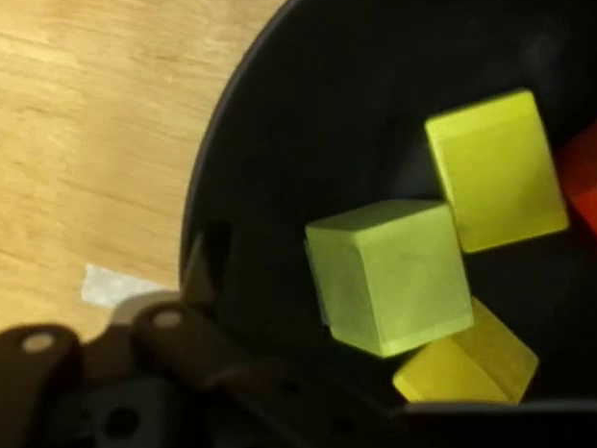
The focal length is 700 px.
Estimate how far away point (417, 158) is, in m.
0.203
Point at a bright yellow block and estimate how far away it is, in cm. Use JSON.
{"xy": [476, 366], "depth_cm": 19.0}
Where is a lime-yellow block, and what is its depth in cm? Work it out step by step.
Location: (382, 249)
Opposite edges: (319, 295), (463, 259)
Apparent span = sqrt((463 - 319)^2 + (295 - 259)^2) = 148 px
Real span: about 4.0 cm
Distance from the camera = focal length * real span / apparent span = 700 * 4.0 / 148 = 18.9 cm
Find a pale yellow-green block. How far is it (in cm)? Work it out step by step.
Location: (488, 136)
Opposite edges: (477, 104), (516, 240)
Apparent span = sqrt((516 - 477)^2 + (240 - 104)^2) = 141 px
Real span: about 3.7 cm
Distance from the camera = focal length * real span / apparent span = 700 * 3.7 / 141 = 18.4 cm
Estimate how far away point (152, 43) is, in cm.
21.9
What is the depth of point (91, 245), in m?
0.233
